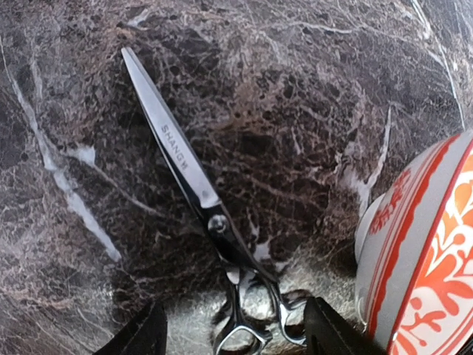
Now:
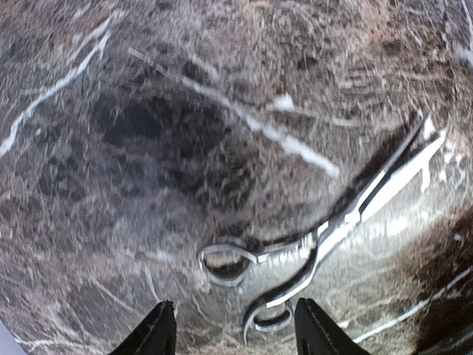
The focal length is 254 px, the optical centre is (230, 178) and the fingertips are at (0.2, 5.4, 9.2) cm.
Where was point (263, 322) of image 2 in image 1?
out of view
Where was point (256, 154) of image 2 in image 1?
[40, 196]
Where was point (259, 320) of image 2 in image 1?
out of view
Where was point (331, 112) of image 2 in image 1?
[133, 188]
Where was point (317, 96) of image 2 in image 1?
[125, 162]
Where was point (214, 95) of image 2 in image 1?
[29, 112]
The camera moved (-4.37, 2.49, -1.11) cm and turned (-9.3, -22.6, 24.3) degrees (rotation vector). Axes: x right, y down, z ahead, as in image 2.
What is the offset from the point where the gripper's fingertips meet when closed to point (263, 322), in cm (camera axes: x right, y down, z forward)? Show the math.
Same point in image 1: out of view, so can't triangulate
Depth ≈ 13.7 cm
Right of the camera ≈ 2.0 cm
Down from the camera ≈ 8.7 cm
Offset = (right, down, depth) − fingertips = (2.0, 8.7, 13.7) − (0.2, 5.4, 9.2) = (1.8, 3.3, 4.5) cm
Between the fingers? no
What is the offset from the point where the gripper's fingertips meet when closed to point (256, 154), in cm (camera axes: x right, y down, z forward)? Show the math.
Same point in image 1: (40, 196)
Lens distortion: too large to triangulate
Depth ≈ 11.3 cm
Right of the camera = (x − centre x) × depth ÷ focal length = (256 − 230) × 11.3 ÷ 254 = 1.2 cm
Down from the camera = (y − centre y) × depth ÷ focal length = (154 − 178) × 11.3 ÷ 254 = -1.1 cm
Offset = (right, down, depth) − fingertips = (1.2, -1.1, 11.3) − (0.2, 5.4, 9.2) = (1.0, -6.5, 2.1) cm
Between the fingers? no
